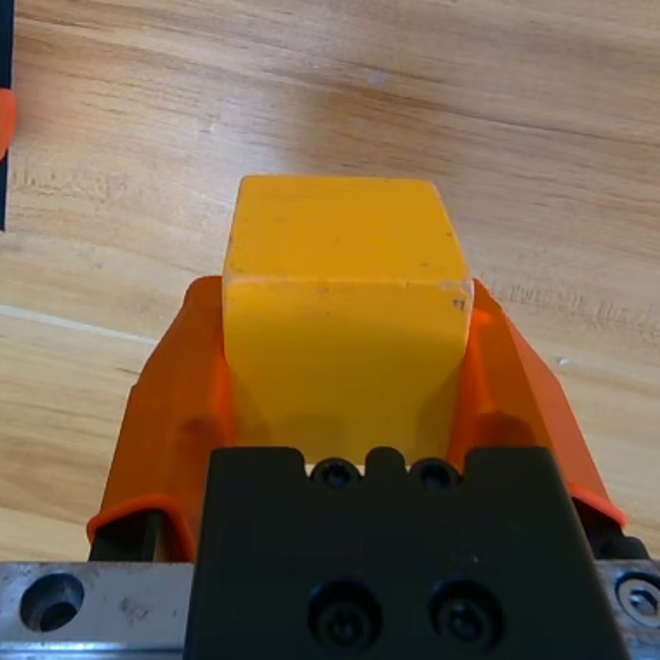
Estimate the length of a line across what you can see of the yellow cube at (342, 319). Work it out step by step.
True size ≈ 4.0 cm
Edge pixels: (224, 316), (467, 323)
Size in pixels = √((467 − 224)² + (323 − 316)²) = 243 px
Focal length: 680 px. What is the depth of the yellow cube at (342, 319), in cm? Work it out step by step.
Depth = focal length × true size / size in pixels = 680 × 4.0 / 243 = 11.2 cm
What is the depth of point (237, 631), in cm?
6.3
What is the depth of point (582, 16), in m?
0.18
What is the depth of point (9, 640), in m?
0.07
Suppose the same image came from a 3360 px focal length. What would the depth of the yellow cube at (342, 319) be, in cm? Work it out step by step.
Depth = focal length × true size / size in pixels = 3360 × 4.0 / 243 = 55.3 cm
